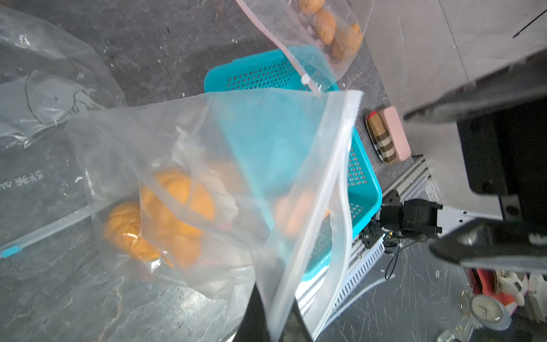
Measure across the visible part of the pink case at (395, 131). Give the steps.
Physical span ≈ 16.1 cm
Endpoints: (386, 108), (405, 158)
Span in the image = √((405 − 386)² + (158 − 108)²) = 53 px
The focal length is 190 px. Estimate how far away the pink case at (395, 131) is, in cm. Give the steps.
Distance from the camera = focal length × physical span ÷ span in the image = 190 × 16.1 ÷ 53 = 57.7 cm
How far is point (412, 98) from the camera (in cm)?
66.2
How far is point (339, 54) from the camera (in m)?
0.51
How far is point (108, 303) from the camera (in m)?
0.28
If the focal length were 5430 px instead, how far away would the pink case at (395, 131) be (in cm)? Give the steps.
Distance from the camera = focal length × physical span ÷ span in the image = 5430 × 16.1 ÷ 53 = 1649.5 cm
